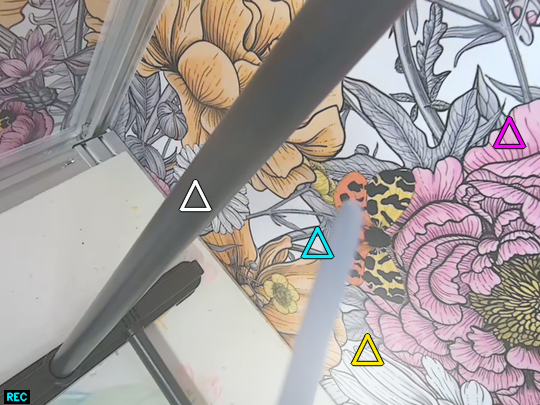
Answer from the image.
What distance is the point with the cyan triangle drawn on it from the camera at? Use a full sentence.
The camera sees the point with the cyan triangle drawn on it at a depth of 49.0 cm.

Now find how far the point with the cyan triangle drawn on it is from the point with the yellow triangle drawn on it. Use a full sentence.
The real-world distance between the point with the yellow triangle drawn on it and the point with the cyan triangle drawn on it is approximately 15.3 cm.

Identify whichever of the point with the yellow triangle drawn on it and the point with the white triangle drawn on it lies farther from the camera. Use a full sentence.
Between the point with the yellow triangle drawn on it and the point with the white triangle drawn on it, the more distant from the lens is the point with the yellow triangle drawn on it.

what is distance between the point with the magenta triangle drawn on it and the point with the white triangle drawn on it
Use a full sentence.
In the real scene, the point with the magenta triangle drawn on it and the point with the white triangle drawn on it are separated by 29.6 cm, point to point.

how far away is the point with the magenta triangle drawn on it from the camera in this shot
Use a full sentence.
The point with the magenta triangle drawn on it lies at roughly 34.4 cm from the camera.

